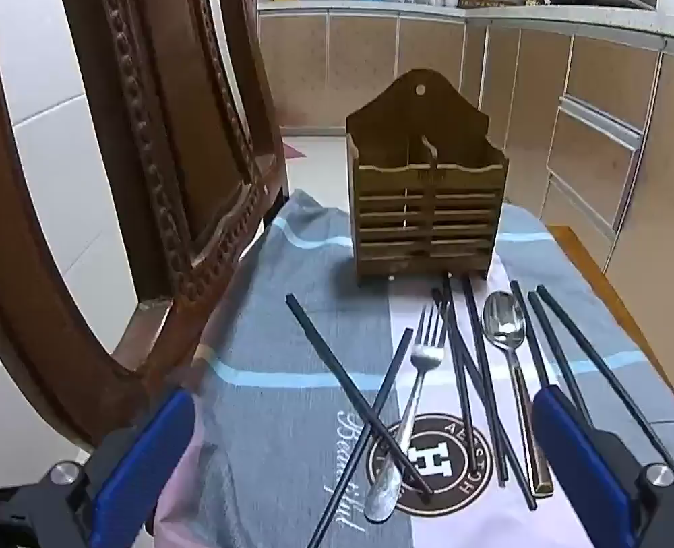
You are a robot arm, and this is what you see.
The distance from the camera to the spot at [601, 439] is 0.076 metres.
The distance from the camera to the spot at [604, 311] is 0.342 metres.
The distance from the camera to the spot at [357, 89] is 2.118 metres.
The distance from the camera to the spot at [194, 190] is 0.275 metres.
